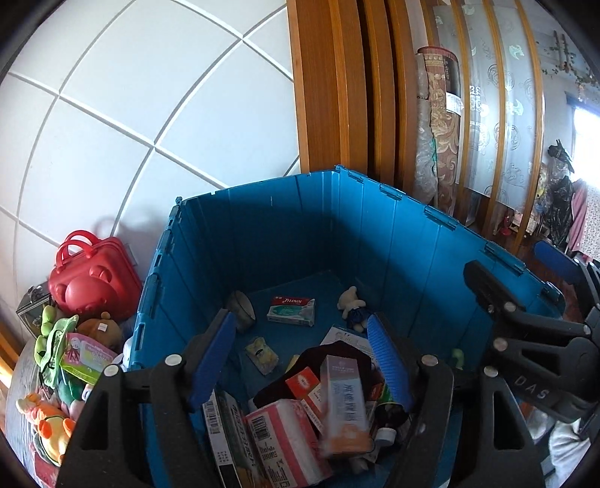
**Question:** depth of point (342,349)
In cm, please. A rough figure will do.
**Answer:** 35 centimeters

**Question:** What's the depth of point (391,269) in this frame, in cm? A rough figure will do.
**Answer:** 41 centimeters

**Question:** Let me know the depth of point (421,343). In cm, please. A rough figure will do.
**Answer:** 35 centimeters

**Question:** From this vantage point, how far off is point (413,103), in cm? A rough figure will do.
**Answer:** 65 centimeters

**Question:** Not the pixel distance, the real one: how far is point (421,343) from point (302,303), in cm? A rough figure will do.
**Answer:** 29 centimeters

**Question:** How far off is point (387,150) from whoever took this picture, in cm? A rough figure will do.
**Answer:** 70 centimeters

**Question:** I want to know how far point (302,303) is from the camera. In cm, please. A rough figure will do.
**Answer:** 55 centimeters

